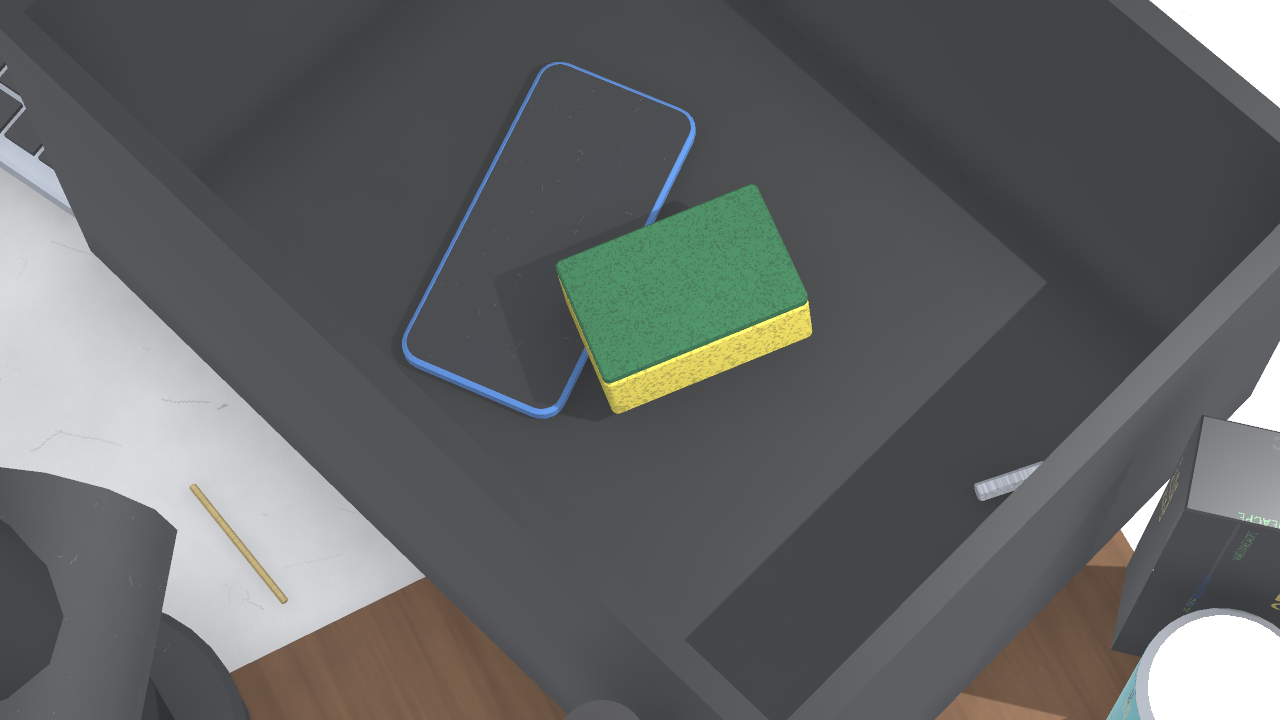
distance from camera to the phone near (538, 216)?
1.28 metres
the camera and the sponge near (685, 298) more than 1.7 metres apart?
no
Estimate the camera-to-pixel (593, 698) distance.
1.14 metres
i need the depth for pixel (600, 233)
1.27 metres
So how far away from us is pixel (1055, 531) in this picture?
1.08 metres
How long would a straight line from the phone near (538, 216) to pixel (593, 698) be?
0.24 metres
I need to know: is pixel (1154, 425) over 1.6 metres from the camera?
no
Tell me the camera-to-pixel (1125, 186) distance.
1.18 metres
